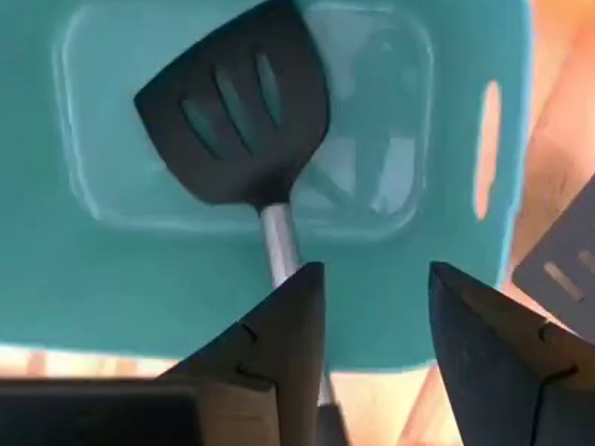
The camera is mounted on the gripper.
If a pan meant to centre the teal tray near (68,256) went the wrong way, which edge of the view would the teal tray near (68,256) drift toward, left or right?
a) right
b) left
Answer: b)
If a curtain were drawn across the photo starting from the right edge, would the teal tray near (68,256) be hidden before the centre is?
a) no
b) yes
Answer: a)
